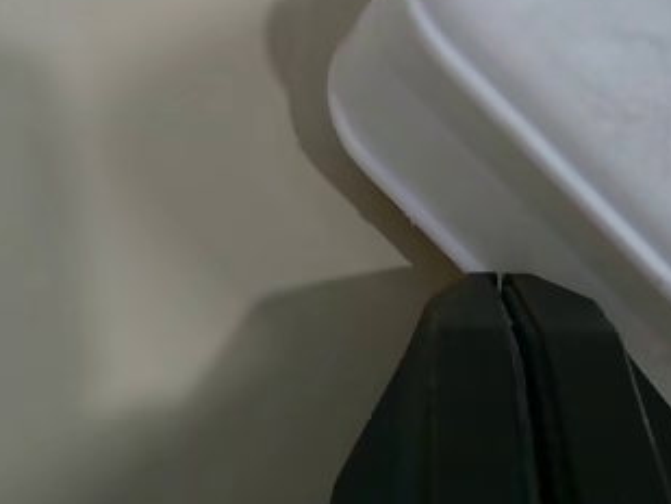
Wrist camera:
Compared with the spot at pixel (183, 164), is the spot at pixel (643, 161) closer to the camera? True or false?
True
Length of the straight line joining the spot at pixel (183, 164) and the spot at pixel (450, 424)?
About 0.056 m
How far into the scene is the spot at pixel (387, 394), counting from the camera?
About 0.070 m
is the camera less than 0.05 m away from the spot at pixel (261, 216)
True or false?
False
